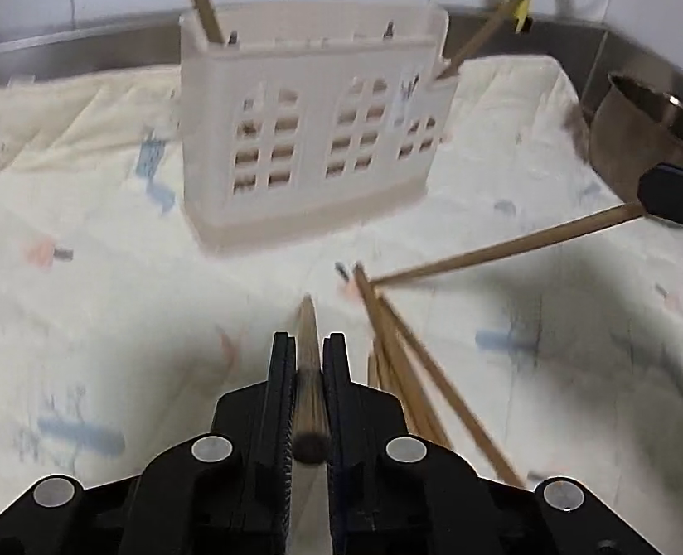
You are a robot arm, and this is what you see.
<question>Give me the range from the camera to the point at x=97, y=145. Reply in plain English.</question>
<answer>In camera coordinates, the point at x=97, y=145 has a depth of 33.9 cm.</answer>
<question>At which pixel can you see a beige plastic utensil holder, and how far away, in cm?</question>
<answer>x=312, y=132, 29.3 cm</answer>
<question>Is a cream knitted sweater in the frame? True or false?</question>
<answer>false</answer>
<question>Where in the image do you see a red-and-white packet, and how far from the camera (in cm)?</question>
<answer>There isn't a red-and-white packet in this view.</answer>
